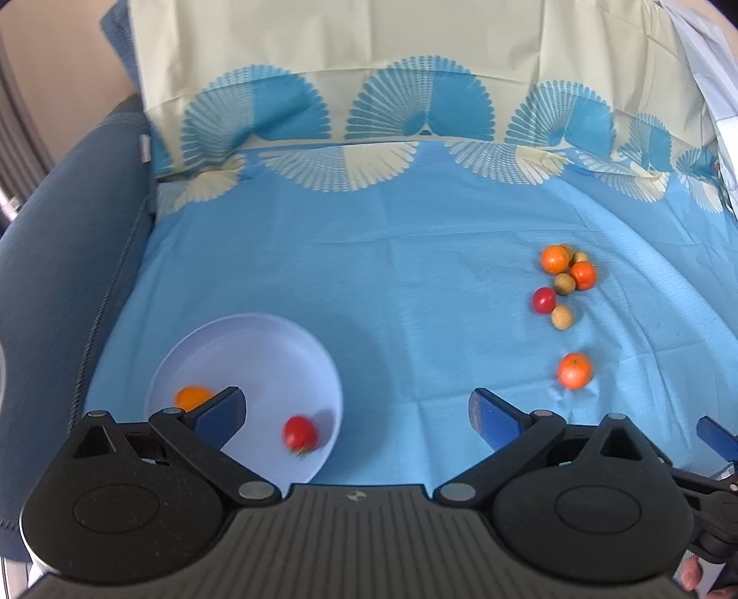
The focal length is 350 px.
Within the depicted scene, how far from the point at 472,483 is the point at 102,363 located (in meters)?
0.40

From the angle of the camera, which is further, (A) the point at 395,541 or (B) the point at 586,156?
(B) the point at 586,156

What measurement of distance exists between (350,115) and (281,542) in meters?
0.58

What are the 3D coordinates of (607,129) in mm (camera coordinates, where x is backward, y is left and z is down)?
(-489, -500, -361)

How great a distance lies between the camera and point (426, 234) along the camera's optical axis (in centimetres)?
43.5

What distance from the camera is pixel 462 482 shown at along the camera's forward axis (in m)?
0.06

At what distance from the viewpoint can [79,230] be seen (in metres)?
0.32

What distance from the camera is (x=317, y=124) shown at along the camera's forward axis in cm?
51.0

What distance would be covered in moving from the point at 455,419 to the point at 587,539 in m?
0.27

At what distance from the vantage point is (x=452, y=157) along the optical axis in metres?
0.51

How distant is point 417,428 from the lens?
296 millimetres

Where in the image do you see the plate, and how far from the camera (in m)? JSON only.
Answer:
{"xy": [258, 341], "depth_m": 0.340}

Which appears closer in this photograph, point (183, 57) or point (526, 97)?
point (183, 57)

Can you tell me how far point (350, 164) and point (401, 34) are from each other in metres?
0.24

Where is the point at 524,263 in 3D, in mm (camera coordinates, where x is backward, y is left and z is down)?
(-402, -209, -57)

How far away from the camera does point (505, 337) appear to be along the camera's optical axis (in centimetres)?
34.5

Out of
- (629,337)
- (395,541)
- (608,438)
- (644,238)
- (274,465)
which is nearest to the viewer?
(395,541)

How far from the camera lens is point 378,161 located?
0.52m
